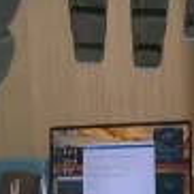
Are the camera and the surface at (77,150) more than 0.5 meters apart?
yes
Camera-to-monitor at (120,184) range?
roughly 1.04 meters
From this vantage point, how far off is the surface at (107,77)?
roughly 2.68 meters
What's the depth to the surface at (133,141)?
roughly 1.05 meters
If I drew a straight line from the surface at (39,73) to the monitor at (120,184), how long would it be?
roughly 1.87 meters
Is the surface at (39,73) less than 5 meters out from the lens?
yes
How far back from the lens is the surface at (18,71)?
roughly 2.81 meters
